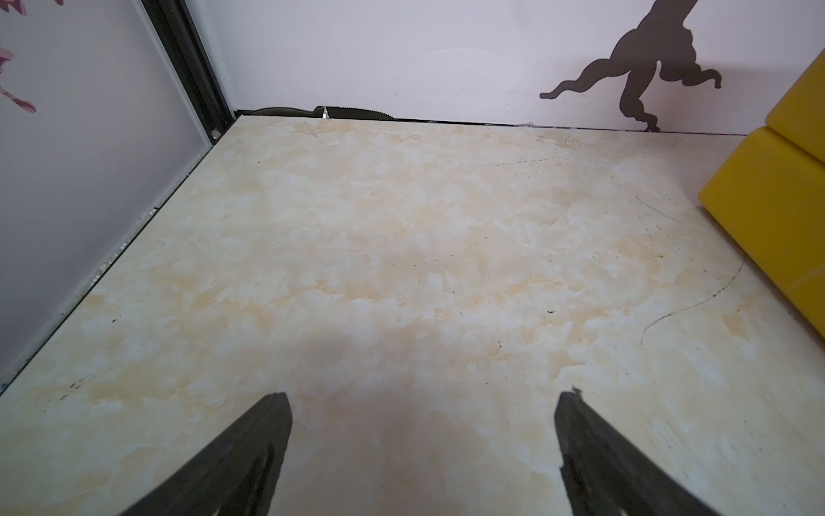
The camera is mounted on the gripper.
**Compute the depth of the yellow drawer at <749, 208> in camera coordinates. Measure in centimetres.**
24.4 cm

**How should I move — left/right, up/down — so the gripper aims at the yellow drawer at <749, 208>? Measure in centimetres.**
28.2 cm right; 0.5 cm up

